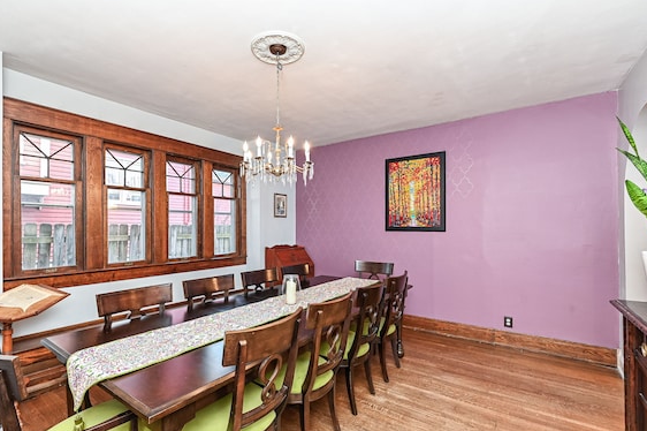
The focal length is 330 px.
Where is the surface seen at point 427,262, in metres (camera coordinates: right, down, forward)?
(1.30, 0.59, 4.22)

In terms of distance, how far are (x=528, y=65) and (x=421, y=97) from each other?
2.91ft

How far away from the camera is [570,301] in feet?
11.2

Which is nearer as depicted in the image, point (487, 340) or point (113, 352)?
point (113, 352)

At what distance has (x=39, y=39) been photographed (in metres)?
2.19

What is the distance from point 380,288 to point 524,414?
134 cm

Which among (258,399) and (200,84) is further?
(200,84)

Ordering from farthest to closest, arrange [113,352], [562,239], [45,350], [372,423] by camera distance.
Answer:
[562,239] > [45,350] > [372,423] > [113,352]

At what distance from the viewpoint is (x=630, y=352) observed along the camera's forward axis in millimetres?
1430

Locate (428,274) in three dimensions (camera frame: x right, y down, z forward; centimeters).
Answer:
(132, 75, 420)

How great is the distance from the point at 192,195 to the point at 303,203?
1860mm

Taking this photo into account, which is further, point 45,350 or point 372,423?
point 45,350

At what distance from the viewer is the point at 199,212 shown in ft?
13.8

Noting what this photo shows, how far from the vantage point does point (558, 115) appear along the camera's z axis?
351 centimetres

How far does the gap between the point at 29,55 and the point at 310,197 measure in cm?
367

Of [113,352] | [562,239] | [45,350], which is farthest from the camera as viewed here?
[562,239]

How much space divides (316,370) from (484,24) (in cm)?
232

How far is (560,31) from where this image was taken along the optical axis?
226 centimetres

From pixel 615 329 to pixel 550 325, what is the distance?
492mm

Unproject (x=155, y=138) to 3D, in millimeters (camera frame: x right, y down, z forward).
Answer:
(-1915, -869, 3668)

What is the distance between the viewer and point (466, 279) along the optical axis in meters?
3.96

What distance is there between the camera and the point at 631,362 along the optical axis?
143 centimetres

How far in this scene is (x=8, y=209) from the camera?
2.55 metres
